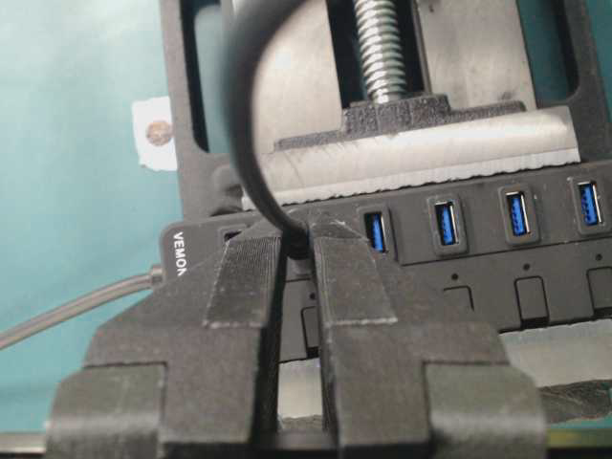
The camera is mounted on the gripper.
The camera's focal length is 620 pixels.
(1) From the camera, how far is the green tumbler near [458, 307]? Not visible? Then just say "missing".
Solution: missing
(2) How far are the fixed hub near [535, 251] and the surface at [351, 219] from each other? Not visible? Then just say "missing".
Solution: Approximately 2 inches
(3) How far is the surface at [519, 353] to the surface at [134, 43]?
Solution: Approximately 7 inches
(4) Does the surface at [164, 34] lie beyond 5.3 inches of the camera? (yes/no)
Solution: Yes
